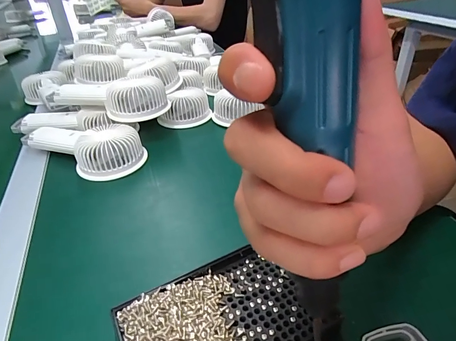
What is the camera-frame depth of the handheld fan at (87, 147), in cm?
44.7
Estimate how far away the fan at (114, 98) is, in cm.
48.7
